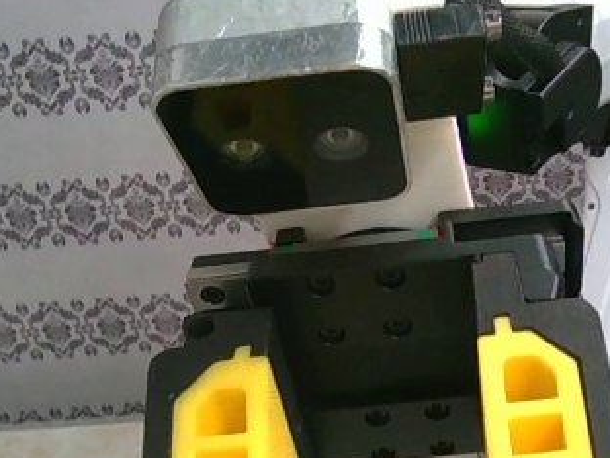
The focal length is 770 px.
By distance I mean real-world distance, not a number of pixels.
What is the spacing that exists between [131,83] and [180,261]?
0.603 feet

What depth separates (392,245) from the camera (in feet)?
0.579

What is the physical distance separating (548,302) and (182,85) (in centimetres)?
8.5

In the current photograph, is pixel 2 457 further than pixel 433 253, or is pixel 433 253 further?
pixel 2 457

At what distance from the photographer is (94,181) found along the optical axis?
0.789 meters

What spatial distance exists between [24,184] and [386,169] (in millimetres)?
711

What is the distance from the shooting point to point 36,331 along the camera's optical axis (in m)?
0.866

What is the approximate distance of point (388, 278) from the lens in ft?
0.576

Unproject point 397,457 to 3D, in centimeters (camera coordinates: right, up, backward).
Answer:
(2.5, -6.1, -20.3)

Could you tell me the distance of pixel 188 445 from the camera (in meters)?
0.153

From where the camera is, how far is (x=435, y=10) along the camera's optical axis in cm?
13.2

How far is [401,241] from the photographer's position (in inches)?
7.00

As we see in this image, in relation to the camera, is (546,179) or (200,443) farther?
(546,179)

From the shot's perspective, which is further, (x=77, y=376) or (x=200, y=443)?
(x=77, y=376)

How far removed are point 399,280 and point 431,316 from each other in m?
0.012

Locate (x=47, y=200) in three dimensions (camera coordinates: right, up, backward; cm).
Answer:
(-24.9, 2.7, -80.3)

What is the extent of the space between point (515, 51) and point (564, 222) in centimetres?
11.9

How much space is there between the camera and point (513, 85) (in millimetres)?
272

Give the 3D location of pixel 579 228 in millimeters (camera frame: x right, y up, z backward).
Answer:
(67, 0, -180)

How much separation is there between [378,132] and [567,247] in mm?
70

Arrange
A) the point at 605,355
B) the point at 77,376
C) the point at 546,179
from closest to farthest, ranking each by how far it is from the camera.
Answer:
1. the point at 605,355
2. the point at 546,179
3. the point at 77,376

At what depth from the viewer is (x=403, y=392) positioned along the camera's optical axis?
194 millimetres

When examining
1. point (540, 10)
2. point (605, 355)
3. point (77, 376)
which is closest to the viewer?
point (605, 355)
